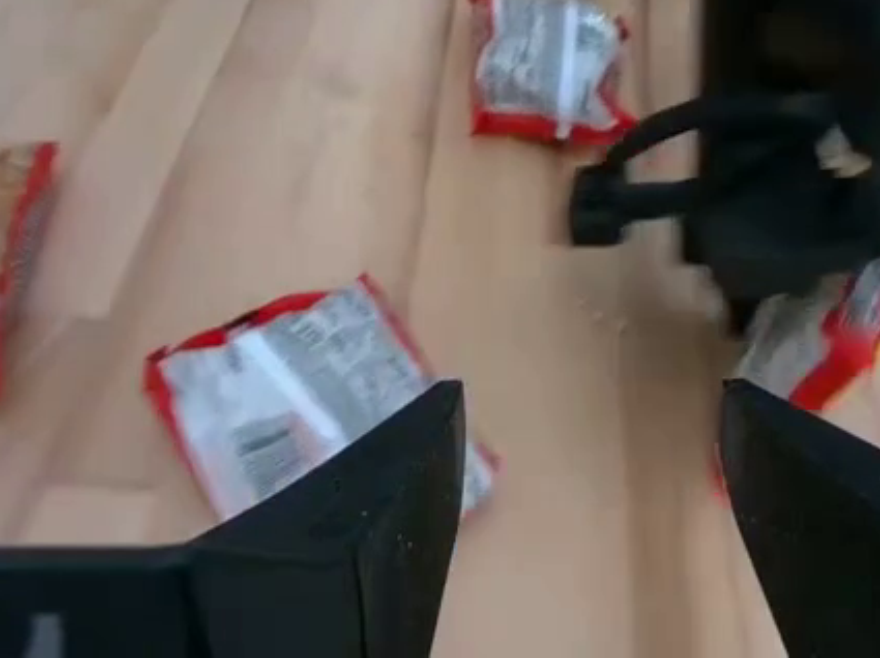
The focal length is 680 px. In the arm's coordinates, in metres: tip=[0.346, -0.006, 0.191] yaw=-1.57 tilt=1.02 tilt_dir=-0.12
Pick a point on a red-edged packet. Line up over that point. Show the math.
Red-edged packet: pixel (284, 381)
Where the gripper would land: (459, 637)
Gap right in the image ≈ -0.083 m
Gap up in the image ≈ 0.087 m
Image right, in the arm's axes = (cos(yaw), sin(yaw)) = (cos(-1.57), sin(-1.57)) = (0.001, -1.000)
Image up, in the arm's axes = (-sin(yaw), cos(yaw)) = (1.000, 0.001)
Move = gap right × image right + gap up × image up = -0.083 × (0.001, -1.000) + 0.087 × (1.000, 0.001) = (0.087, 0.083) m
New position = tip + move = (0.346, -0.006) + (0.087, 0.083) = (0.433, 0.077) m
Distance to move = √(0.087² + 0.083²) = 0.120 m
Lined up to begin with (within 0.02 m)? 0.120 ≥ 0.02, so no
